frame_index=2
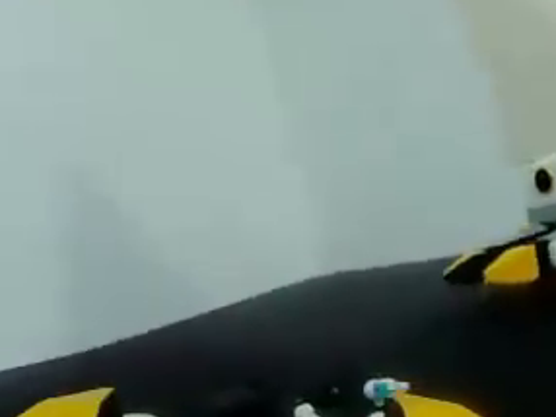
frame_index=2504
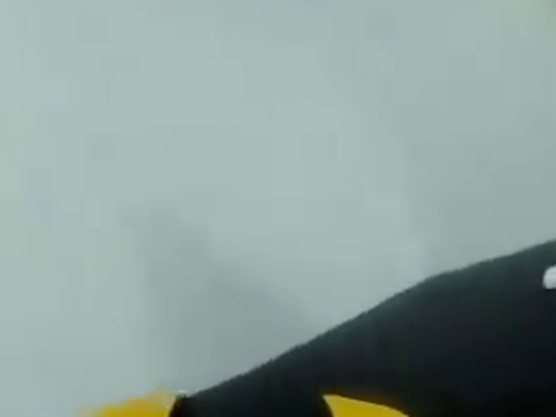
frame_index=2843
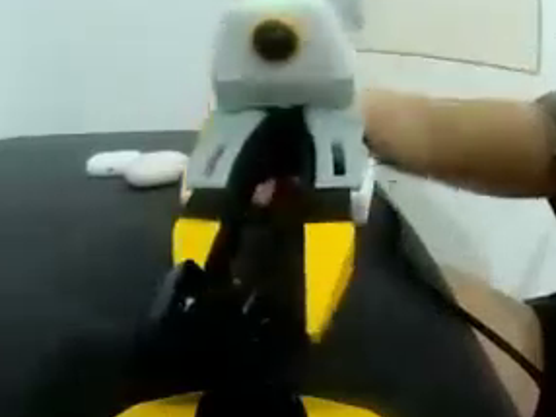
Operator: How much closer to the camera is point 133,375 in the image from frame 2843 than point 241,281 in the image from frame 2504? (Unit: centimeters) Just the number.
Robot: 51.1
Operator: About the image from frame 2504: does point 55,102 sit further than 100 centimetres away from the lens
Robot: no
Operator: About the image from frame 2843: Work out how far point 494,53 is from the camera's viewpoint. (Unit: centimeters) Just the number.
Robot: 66.3
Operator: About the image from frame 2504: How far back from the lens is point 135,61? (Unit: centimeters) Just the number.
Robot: 64.7
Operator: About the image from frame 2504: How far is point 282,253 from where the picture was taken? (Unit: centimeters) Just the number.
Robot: 70.1
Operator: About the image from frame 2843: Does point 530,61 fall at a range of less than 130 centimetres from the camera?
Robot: yes
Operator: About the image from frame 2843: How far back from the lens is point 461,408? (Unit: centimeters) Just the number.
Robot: 12.0
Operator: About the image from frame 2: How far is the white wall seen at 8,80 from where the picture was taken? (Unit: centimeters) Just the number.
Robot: 53.8
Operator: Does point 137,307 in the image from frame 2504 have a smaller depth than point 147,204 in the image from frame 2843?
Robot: no
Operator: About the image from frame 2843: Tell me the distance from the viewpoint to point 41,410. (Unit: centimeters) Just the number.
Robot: 11.1
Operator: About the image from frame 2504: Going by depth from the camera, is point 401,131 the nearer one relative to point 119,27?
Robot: no
